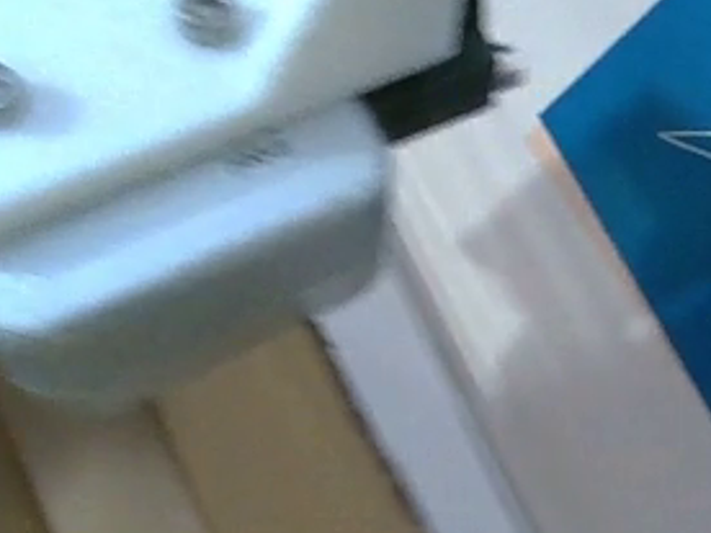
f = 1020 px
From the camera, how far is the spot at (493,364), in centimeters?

Approximately 62.4 centimeters.

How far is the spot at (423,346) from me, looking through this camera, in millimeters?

Its depth is about 625 millimeters.

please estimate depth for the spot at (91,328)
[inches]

Close to 3.7 inches.

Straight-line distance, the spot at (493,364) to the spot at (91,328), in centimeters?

roughly 54.3 centimeters

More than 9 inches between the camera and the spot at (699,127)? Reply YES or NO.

YES

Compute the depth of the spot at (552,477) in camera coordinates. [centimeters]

The depth is 59.2 centimeters.

